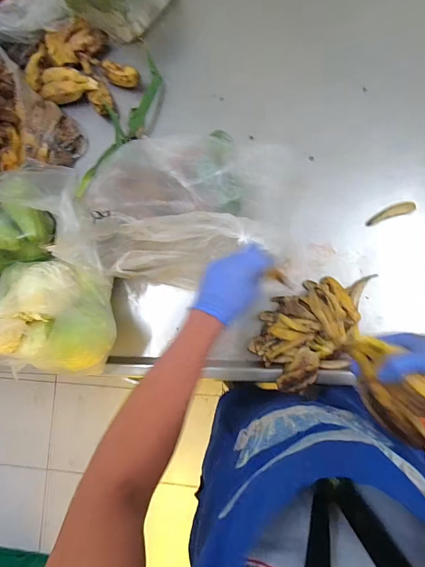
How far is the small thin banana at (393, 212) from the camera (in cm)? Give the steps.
Edges: (365, 222), (416, 206)
Real size ≈ 11.2 cm
Size in pixels = √((416 − 365)² + (222 − 206)²) = 53 px
Focal length ≈ 330 px
Distance = focal length × real size / size in pixels = 330 × 11.2 / 53 = 69.7 cm
